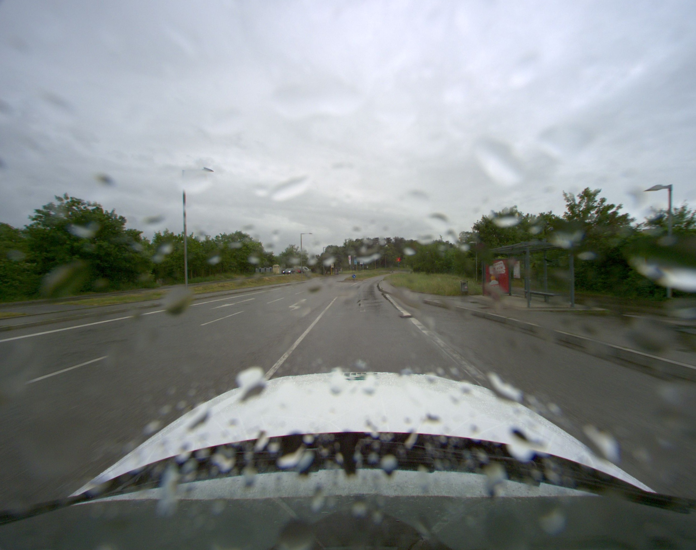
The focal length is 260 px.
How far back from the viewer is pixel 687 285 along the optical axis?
33.2ft

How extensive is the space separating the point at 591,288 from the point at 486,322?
38.5 feet

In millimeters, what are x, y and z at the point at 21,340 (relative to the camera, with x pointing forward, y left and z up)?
(6035, 7690, -1534)

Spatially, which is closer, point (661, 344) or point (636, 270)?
point (661, 344)

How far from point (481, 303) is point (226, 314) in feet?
33.8

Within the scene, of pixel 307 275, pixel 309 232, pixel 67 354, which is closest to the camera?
pixel 67 354

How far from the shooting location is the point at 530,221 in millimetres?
34330

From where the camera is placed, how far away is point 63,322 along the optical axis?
8.34 m

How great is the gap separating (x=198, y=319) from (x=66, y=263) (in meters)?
16.6

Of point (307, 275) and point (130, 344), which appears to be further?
point (307, 275)

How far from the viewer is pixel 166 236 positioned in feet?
106

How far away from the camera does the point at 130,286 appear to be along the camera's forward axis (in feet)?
72.2

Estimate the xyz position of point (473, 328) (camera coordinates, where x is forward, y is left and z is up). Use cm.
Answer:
(697, -323, -146)

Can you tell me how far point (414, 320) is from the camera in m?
8.60

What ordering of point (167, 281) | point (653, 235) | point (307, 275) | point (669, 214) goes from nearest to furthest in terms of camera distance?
1. point (669, 214)
2. point (653, 235)
3. point (167, 281)
4. point (307, 275)

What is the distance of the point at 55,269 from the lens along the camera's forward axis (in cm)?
1709

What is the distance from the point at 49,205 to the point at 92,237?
110 inches

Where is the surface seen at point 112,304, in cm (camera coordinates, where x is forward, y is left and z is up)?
(1186, 1093, -141)

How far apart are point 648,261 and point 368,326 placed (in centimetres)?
1302

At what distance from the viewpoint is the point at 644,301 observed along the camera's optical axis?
34.7 ft

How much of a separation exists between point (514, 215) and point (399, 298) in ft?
89.3

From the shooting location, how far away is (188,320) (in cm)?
868

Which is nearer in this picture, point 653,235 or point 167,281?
point 653,235
